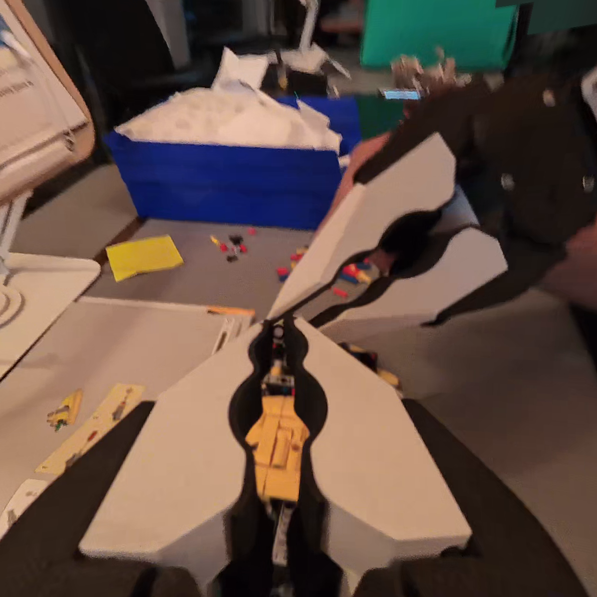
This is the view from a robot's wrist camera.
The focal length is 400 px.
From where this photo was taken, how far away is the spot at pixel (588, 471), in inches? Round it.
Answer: About 10 inches.
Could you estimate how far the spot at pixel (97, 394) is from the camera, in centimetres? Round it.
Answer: Somewhere near 31 centimetres.
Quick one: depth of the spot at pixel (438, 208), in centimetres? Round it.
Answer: Its depth is about 18 centimetres.
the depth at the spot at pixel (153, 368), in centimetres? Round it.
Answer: It's about 34 centimetres away.
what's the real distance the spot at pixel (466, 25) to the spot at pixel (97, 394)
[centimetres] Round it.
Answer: 134 centimetres or so.
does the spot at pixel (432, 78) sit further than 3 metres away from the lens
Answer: no
